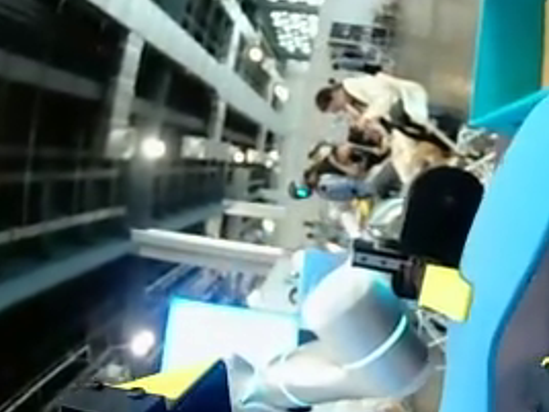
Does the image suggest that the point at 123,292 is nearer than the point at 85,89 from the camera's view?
No

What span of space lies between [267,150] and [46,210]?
13.667 ft

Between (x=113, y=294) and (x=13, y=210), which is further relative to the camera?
(x=113, y=294)

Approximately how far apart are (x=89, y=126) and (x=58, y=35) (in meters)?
1.56

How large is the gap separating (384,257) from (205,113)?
26.445ft

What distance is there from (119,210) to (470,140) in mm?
6117

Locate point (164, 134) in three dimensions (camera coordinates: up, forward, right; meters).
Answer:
(1.242, 7.460, -1.987)

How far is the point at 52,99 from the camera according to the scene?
5052mm

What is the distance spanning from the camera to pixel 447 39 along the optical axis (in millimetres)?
4174

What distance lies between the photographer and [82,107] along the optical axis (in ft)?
18.90

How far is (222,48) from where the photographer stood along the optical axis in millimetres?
7984

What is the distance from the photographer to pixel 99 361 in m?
6.29

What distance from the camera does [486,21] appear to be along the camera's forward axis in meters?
0.67

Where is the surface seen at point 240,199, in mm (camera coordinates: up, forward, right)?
(113, 8065, -637)

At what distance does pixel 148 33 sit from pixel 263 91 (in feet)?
8.43

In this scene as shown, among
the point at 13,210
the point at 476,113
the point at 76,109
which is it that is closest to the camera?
the point at 476,113

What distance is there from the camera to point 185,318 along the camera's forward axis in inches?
79.51

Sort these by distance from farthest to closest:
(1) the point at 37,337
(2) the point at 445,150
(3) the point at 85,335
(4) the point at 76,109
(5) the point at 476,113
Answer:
(3) the point at 85,335
(4) the point at 76,109
(1) the point at 37,337
(2) the point at 445,150
(5) the point at 476,113

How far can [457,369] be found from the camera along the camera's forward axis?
8.86 inches

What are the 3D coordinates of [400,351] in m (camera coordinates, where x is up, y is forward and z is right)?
(-0.171, 0.468, 0.141)

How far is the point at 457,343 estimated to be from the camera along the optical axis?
0.747ft

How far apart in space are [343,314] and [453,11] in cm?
455.4

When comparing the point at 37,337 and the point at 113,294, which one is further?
the point at 113,294
